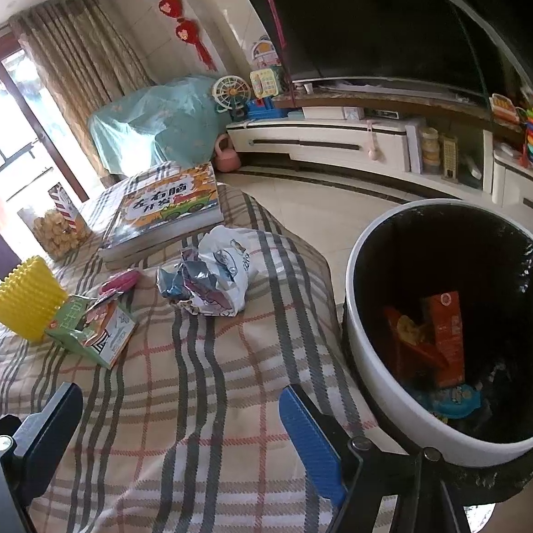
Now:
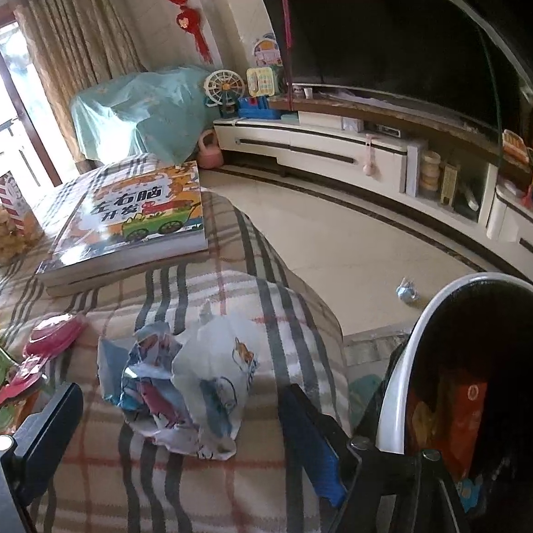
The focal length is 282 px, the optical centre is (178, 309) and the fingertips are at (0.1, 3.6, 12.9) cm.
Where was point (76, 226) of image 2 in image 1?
[124, 218]
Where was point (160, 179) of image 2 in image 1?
[184, 178]
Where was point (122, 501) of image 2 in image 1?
[175, 374]
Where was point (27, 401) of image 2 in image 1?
[107, 314]
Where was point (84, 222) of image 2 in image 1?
[129, 214]
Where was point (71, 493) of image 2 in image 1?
[136, 378]
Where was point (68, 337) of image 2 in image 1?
[132, 278]
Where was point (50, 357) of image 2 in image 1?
[121, 289]
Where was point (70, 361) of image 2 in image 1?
[133, 298]
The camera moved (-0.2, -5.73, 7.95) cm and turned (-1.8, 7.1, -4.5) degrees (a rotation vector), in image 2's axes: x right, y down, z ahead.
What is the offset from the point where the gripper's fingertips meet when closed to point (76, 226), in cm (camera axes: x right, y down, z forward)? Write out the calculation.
In image 1: (124, 218)
Lens distortion: small
With the camera's turn undone = (124, 218) rotated by (1.8, -7.1, 4.5) degrees = (94, 200)
Parallax in y = 200 - 226 = -26 px
Pixels from centre = 200 - 309 = -109 px
Depth = (focal length * move down - pixels from centre * move ahead) / parallax = (282 * (-5.73) - (-109) * 7.95) / (-26) = (-1615.86 - (-866.55)) / (-26) = -749.31 / (-26) = 28.8 cm
Right of the camera ~ -11.3 cm
Down from the camera ~ -9.1 cm
Offset = (right, down, depth) - fingertips = (-11.3, -9.1, 28.8) - (0.1, 3.6, 12.9) = (-11.4, -12.7, 15.9) cm
Between the fingers? no
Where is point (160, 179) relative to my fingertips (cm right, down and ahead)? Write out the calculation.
In image 1: (184, 178)
Lens distortion: too large to triangulate
Depth by eye ~ 30.4 cm
Right of the camera ~ -2.1 cm
Down from the camera ~ -15.2 cm
Offset = (right, down, depth) - fingertips = (-2.1, -15.2, 30.4) - (0.1, 3.6, 12.9) = (-2.2, -18.8, 17.5) cm
Between the fingers? no
